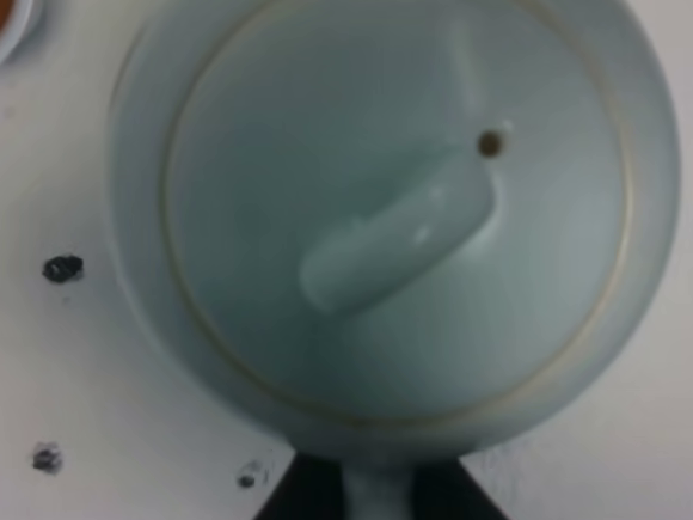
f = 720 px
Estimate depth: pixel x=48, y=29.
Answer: Estimated at 0.214 metres.
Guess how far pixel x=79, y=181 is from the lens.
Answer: 0.224 metres.
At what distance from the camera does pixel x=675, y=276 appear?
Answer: Roughly 0.227 metres.
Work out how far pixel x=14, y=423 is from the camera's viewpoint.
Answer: It's 0.242 metres away.
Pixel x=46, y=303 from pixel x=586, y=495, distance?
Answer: 0.188 metres or so.
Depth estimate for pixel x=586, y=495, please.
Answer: Estimated at 0.246 metres.
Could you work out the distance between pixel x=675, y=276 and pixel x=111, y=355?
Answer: About 0.180 metres.
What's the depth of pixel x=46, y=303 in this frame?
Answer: About 0.233 metres.
